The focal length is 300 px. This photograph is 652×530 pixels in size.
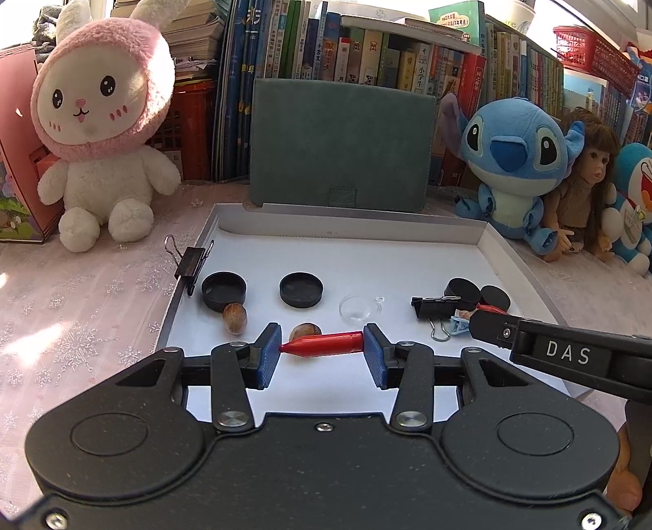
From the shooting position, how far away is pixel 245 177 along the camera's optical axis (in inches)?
15.49

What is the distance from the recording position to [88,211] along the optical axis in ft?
0.799

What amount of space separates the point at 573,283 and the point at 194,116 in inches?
20.85

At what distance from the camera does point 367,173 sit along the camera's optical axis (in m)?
0.342

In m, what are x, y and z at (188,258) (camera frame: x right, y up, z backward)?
(-0.098, -0.001, -0.206)

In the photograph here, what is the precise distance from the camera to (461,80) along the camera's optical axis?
355mm

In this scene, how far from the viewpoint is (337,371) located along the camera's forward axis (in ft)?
0.612

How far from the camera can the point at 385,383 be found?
10.0 cm

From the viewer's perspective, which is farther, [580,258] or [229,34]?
[580,258]

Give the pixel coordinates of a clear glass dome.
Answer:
[359,310]

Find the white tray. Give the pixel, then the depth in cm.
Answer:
(481, 261), 30.3 cm

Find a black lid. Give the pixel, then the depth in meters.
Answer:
[224,290], 0.221 meters

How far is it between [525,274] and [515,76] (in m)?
0.366

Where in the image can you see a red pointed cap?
[322, 345]

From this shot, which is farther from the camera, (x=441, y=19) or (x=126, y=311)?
(x=441, y=19)

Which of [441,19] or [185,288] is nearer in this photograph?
[185,288]

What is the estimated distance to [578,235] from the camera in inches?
14.39

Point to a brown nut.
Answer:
[305, 331]

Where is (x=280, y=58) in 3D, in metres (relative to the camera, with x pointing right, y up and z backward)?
(-0.054, 0.249, -0.321)

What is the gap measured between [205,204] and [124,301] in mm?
159

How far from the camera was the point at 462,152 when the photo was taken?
1.198ft

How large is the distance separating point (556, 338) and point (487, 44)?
48.3 centimetres

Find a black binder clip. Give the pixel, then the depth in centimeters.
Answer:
[190, 261], 20.4 centimeters
